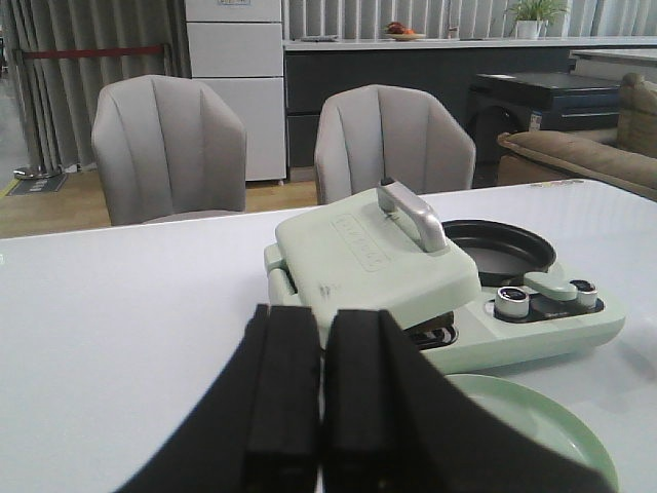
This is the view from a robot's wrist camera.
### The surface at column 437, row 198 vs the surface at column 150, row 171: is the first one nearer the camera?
yes

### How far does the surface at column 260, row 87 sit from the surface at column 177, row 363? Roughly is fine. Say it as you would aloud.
two hundred ninety-three centimetres

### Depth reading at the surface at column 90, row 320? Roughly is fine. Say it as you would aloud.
sixty-three centimetres

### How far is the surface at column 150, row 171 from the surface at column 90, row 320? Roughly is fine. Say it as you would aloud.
one hundred fifteen centimetres

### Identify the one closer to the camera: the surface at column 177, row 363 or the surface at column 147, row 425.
the surface at column 147, row 425

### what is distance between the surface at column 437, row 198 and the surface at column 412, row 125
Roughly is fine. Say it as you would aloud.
fifty-two centimetres

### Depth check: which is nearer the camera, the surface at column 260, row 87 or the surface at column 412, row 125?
the surface at column 412, row 125

